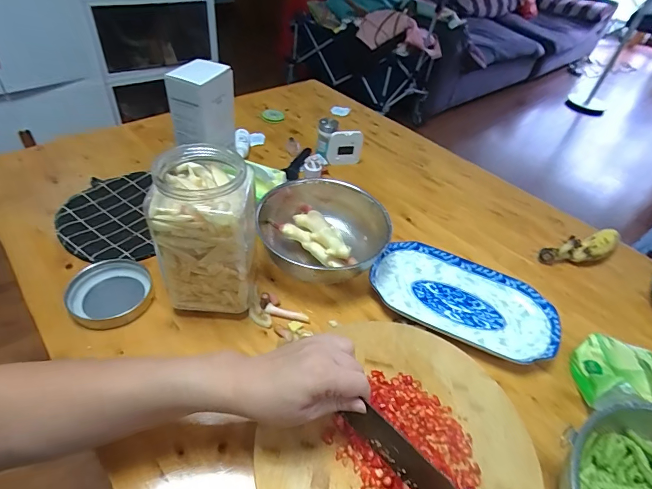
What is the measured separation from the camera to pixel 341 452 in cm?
42.2

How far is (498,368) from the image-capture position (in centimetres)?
53.8

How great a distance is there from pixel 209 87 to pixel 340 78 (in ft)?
5.156

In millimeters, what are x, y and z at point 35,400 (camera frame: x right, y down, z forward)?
(-254, 136, 331)

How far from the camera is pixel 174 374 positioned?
360mm

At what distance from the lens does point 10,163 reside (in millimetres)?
702

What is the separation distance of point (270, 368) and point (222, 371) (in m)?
0.047

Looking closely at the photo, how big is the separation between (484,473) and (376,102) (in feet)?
6.313

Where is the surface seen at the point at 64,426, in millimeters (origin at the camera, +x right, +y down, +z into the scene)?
(-229, 159, 331)

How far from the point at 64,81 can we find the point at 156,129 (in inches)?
30.74

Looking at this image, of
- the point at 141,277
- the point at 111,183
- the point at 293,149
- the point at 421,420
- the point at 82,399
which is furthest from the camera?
the point at 293,149

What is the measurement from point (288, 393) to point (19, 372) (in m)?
0.246

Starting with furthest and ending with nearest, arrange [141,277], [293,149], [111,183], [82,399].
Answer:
[293,149] → [111,183] → [141,277] → [82,399]

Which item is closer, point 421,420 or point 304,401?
point 304,401

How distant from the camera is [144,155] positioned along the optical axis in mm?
774

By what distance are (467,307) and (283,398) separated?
0.368m

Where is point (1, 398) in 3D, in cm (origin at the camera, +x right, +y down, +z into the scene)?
(-28.1, 13.3, 32.7)

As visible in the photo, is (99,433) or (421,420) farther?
(421,420)

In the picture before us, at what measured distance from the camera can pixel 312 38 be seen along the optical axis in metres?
2.060

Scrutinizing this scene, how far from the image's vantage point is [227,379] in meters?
0.363

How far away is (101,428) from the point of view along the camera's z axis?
0.343 meters

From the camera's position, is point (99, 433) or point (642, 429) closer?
point (99, 433)

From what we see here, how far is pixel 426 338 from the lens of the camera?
0.545m
